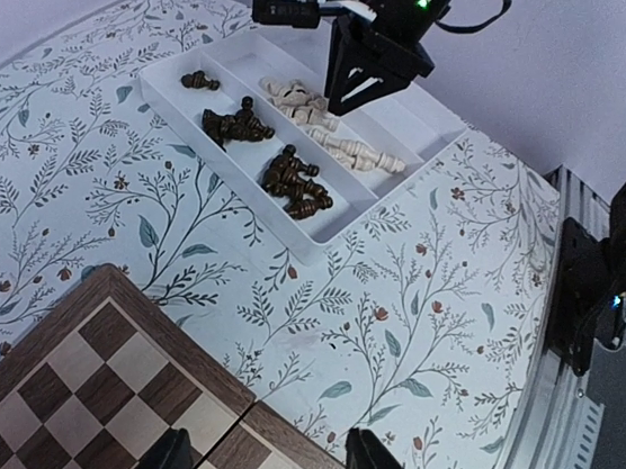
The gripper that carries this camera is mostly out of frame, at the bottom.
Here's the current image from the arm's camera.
Operator: Camera distance of the white tray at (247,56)? [centimetres]
Robot: Around 43.2 cm.
Operator: Alignment to the white tray, two components please: lateral and vertical. [centimetres]
Robot: Left by 2.8 cm and up by 12.1 cm.
